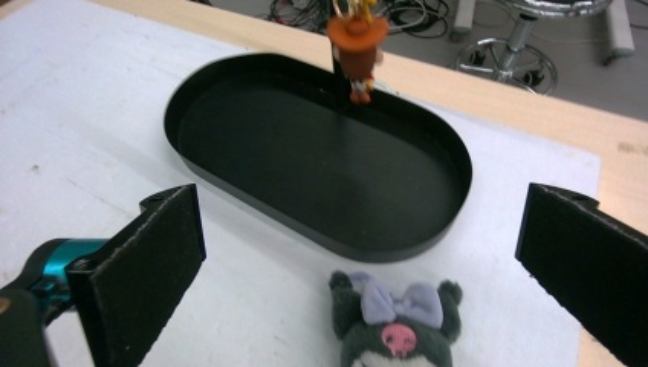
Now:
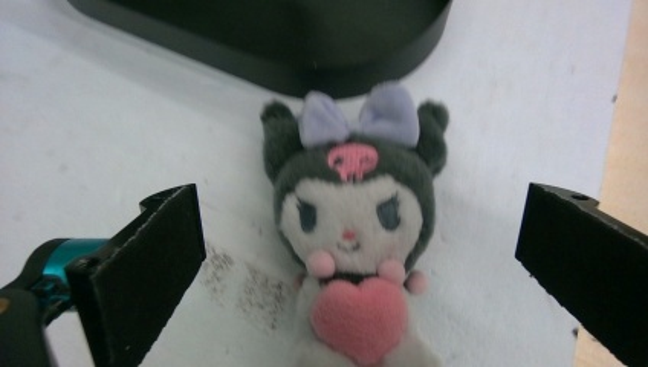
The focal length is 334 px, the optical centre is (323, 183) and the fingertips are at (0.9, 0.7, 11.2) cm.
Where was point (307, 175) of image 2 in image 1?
[369, 348]
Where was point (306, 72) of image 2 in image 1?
[359, 245]
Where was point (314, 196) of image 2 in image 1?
[374, 364]
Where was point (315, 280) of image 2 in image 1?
out of view
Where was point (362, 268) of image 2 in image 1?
out of view
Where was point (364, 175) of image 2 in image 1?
[407, 353]
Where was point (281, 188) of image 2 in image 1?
[350, 353]
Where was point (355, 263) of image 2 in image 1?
out of view
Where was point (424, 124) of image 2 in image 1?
[444, 303]
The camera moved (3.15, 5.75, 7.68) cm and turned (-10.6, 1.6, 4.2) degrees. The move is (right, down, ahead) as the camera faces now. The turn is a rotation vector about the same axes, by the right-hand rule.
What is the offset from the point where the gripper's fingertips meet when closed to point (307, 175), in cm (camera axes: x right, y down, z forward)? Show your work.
Match in image 1: (369, 348)
Lens distortion: small
With the camera's turn undone = (369, 348) rotated by (10.6, -1.6, -4.2) degrees = (366, 273)
Disparity in y = 273 − 175 = 98 px
Pixels from centre = 273 − 183 = 90 px
Depth = (focal length × move down − pixels from centre × move ahead) / disparity = (334 × 5.75 − 90 × 7.68) / 98 = (1920.5 − 691.2) / 98 = 1229.3 / 98 = 12.5 cm
Right of the camera = (x − centre x) × depth / focal length = (307 − 323) × 12.5 / 334 = -0.6 cm
Down from the camera = (y − centre y) × depth / focal length = (175 − 183) × 12.5 / 334 = -0.3 cm
From the fingertips = (right, down, depth) − fingertips = (-0.6, -0.3, 12.5) − (0.9, 0.7, 11.2) = (-1.5, -1.0, 1.3) cm
Between the fingers? no
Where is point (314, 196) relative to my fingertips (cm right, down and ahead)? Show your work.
Match in image 1: (374, 364)
Lens distortion: small
With the camera's turn undone = (374, 364) rotated by (10.6, -1.6, -4.2) degrees = (371, 287)
Disparity in y = 287 − 196 = 91 px
Pixels from centre = 287 − 183 = 104 px
Depth = (focal length × move down − pixels from centre × move ahead) / disparity = (334 × 5.75 − 104 × 7.68) / 91 = (1920.5 − 798.72) / 91 = 1121.78 / 91 = 12.3 cm
Right of the camera = (x − centre x) × depth / focal length = (314 − 323) × 12.3 / 334 = -0.3 cm
Down from the camera = (y − centre y) × depth / focal length = (196 − 183) × 12.3 / 334 = 0.5 cm
From the fingertips = (right, down, depth) − fingertips = (-0.3, 0.5, 12.3) − (0.9, 0.7, 11.2) = (-1.2, -0.2, 1.1) cm
Between the fingers? maybe
